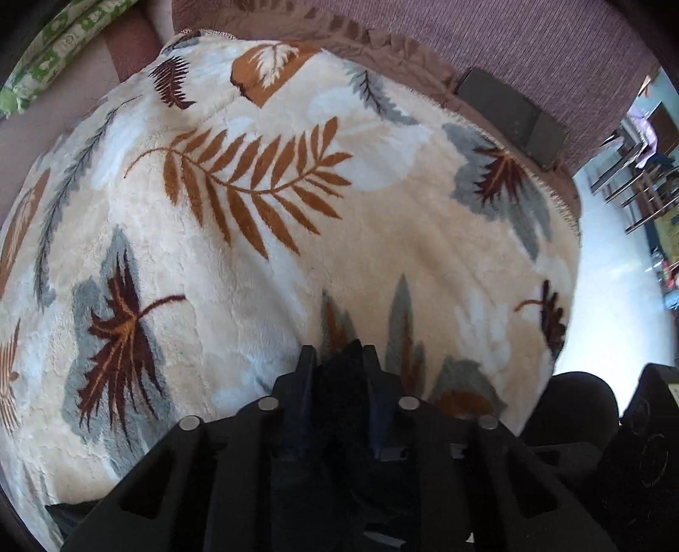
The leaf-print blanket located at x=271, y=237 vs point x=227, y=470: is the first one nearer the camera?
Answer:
no
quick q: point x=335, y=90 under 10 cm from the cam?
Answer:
no
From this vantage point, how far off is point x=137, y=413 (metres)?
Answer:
I'd say 0.108 m.
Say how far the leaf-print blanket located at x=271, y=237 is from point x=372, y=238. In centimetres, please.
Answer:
Somewhere around 6.1 cm.
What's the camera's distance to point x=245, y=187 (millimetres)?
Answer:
It's about 160 mm away.
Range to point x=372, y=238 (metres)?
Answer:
It's about 0.160 m away.
